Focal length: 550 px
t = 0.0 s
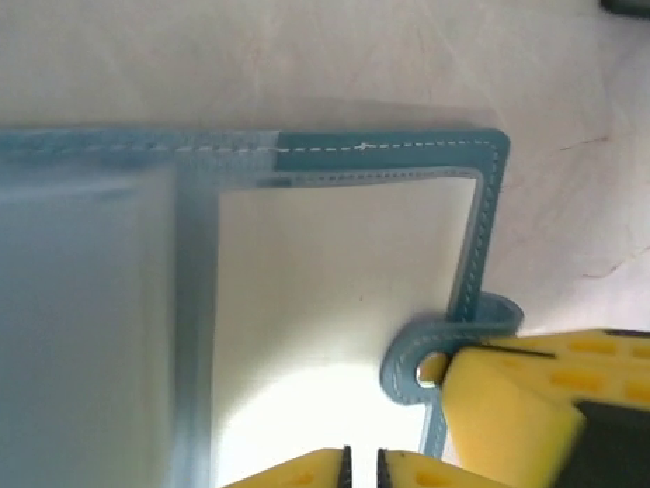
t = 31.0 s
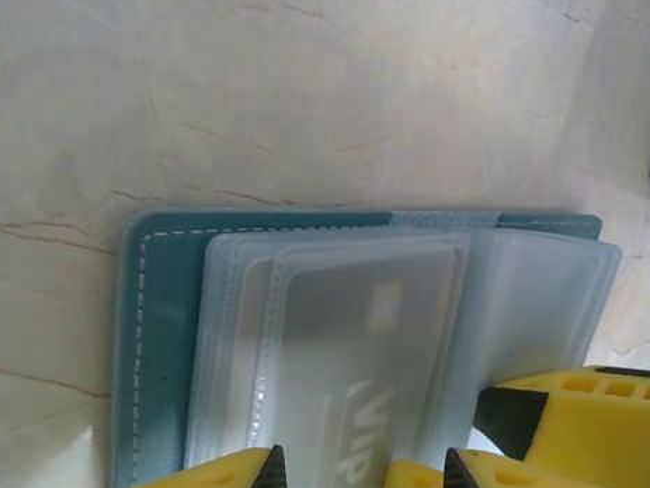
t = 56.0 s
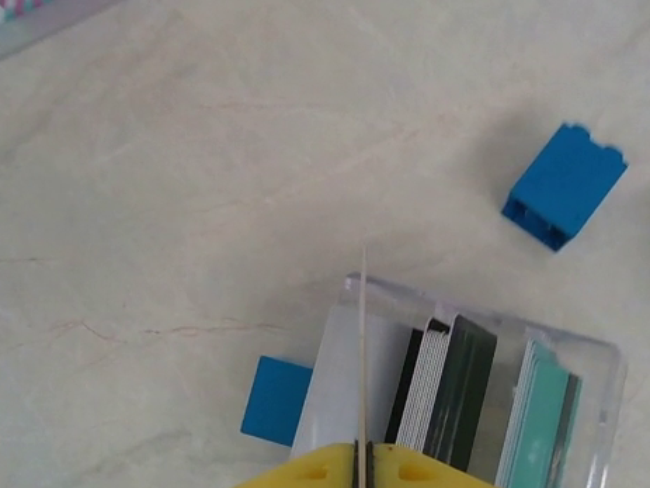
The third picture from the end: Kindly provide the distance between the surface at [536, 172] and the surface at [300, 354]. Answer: It's about 7.6 centimetres.
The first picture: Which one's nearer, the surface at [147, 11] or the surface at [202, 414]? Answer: the surface at [147, 11]
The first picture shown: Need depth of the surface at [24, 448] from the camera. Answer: 7.9 centimetres.
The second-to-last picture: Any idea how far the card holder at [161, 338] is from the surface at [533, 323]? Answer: It's about 11.7 centimetres.
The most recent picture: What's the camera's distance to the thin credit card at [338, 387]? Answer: It's about 18.4 centimetres away.
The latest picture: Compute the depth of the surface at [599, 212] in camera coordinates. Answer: Somewhere near 24.3 centimetres.
